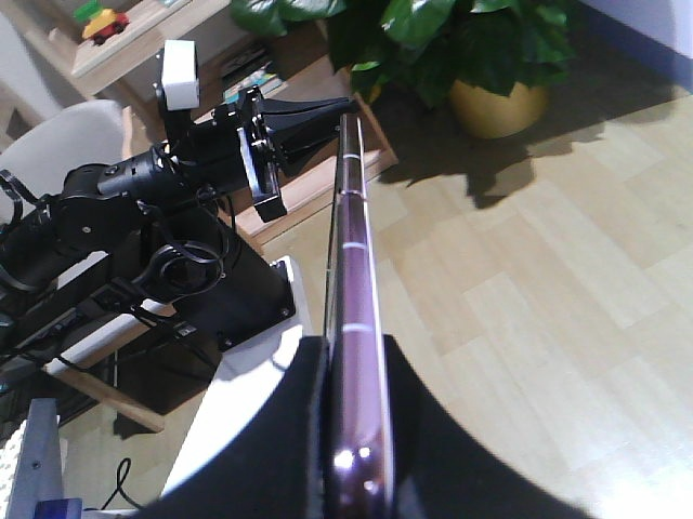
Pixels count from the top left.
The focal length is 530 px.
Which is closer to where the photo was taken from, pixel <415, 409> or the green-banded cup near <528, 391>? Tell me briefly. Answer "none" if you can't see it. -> none
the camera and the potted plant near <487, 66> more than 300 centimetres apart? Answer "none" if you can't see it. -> No
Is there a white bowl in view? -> No
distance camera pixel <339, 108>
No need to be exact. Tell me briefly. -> In this image, the depth of pixel <339, 108> is roughly 42 centimetres.
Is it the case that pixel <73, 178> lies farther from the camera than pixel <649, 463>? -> No
